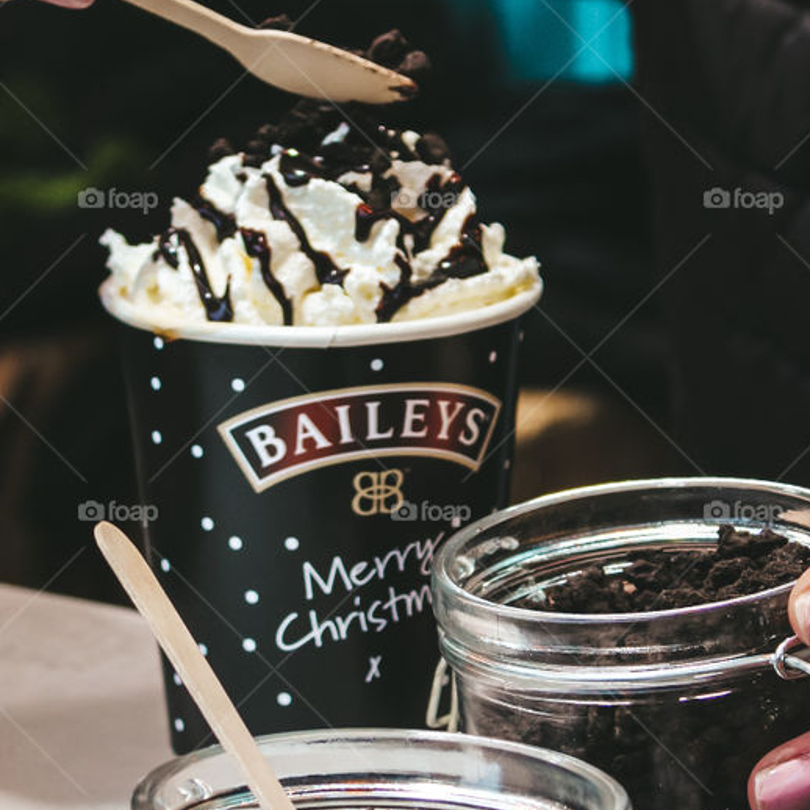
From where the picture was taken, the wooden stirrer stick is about 0.528 metres away.
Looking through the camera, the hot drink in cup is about 0.636 metres away.
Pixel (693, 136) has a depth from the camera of 0.913 metres.
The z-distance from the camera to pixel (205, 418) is 0.647 metres.
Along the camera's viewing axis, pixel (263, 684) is 0.659 metres out.
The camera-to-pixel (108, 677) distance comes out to 0.776 metres.
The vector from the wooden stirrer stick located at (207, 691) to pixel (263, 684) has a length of 0.132 metres.
